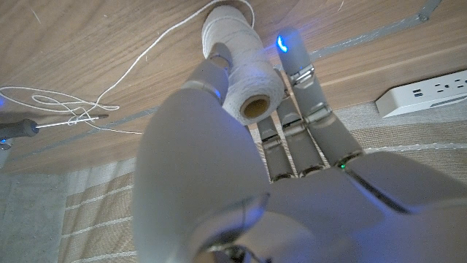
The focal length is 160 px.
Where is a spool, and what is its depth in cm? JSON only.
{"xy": [244, 69], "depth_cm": 11.5}
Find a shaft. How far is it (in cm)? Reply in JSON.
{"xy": [54, 124], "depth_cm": 32.8}
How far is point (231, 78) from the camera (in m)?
0.117
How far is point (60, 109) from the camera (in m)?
0.281
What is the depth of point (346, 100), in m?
0.384
